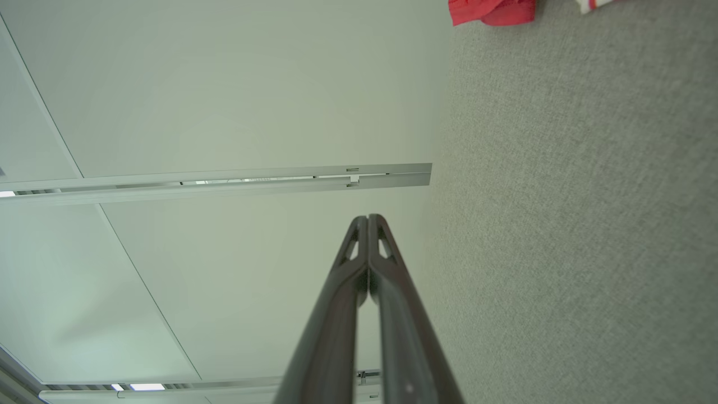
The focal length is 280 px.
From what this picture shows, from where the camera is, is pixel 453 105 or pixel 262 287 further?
pixel 262 287

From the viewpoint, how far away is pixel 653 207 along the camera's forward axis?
0.115 m

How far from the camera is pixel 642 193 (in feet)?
0.390

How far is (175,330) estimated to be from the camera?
1109mm

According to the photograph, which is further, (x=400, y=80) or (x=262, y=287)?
(x=262, y=287)

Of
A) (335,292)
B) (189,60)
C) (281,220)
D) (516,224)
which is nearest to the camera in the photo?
(335,292)

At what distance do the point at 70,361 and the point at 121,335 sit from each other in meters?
0.408

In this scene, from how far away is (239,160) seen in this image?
0.785 m

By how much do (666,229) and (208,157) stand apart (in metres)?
0.877

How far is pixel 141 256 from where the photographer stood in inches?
35.83

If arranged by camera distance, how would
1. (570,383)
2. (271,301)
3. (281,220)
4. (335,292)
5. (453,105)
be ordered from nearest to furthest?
(335,292)
(570,383)
(453,105)
(281,220)
(271,301)

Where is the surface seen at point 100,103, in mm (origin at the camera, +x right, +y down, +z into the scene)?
(-670, -250, 693)

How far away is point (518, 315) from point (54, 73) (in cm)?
107.5

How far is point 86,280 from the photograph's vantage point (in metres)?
0.954

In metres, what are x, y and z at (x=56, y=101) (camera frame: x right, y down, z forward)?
(-0.795, -0.257, 0.685)

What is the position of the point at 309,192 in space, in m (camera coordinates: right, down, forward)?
(-0.145, -0.023, 0.834)

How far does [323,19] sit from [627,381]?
730 millimetres

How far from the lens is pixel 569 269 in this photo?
0.161 meters

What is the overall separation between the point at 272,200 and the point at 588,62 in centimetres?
79.7

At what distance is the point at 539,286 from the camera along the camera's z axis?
0.612 ft

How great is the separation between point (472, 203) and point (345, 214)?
61.6 centimetres

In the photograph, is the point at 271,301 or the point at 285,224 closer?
the point at 285,224

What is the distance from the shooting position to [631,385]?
4.94 inches
